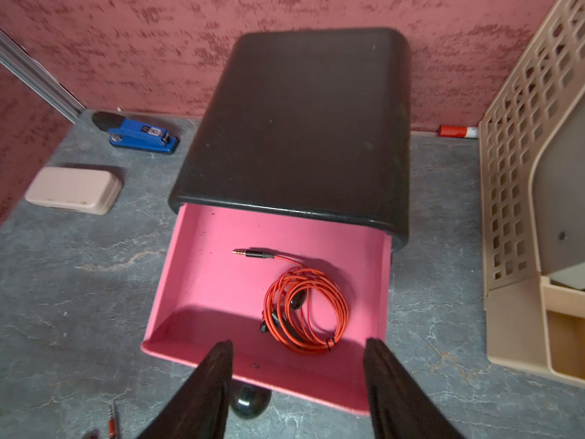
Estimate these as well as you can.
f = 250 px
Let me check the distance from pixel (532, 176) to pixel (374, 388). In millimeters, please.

About 283 mm

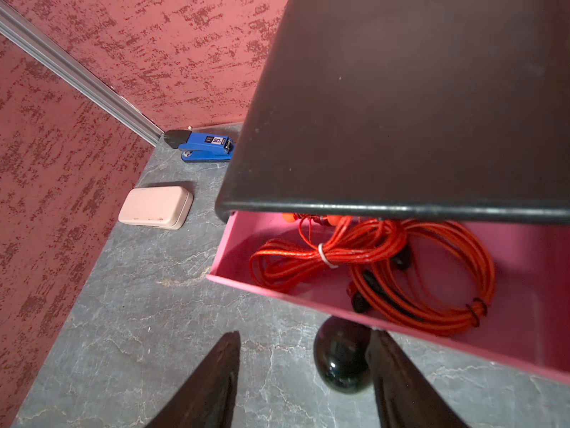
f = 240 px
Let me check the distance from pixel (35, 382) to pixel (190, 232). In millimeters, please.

About 372 mm

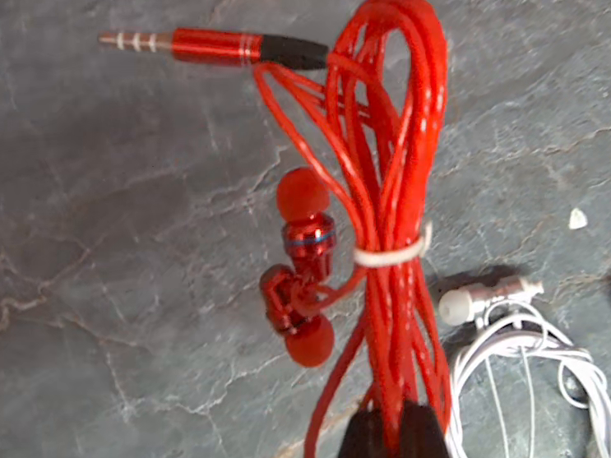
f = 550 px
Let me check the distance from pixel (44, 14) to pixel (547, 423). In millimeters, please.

About 253 mm

